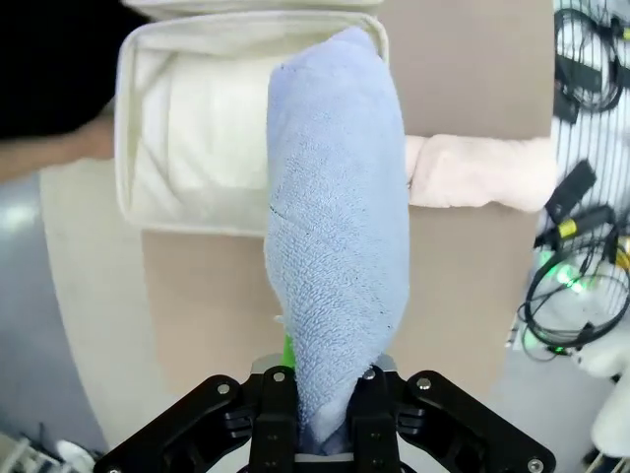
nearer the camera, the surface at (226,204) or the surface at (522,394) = surface at (226,204)
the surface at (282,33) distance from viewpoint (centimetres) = 32
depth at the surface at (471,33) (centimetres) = 40
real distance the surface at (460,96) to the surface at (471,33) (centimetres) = 10
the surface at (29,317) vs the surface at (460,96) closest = surface at (460,96)
